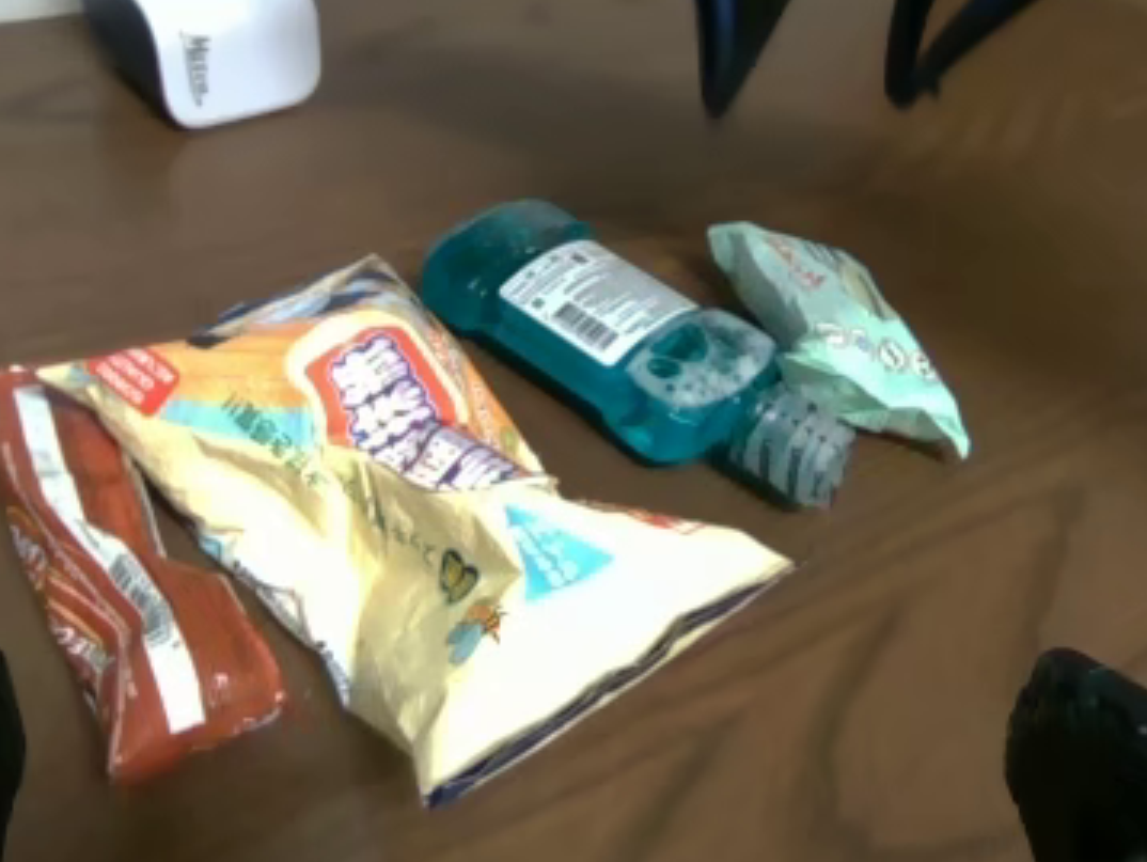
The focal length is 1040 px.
1. Would choosing the teal Listerine bottle at 661,363 be an error if the request was for whichever of the teal Listerine bottle at 661,363 and the green packet at 860,366 is further left in the image?
no
2. If a push sent the green packet at 860,366 sliding away from the teal Listerine bottle at 661,363, which direction would it head from the camera's viewpoint, right or left?
right
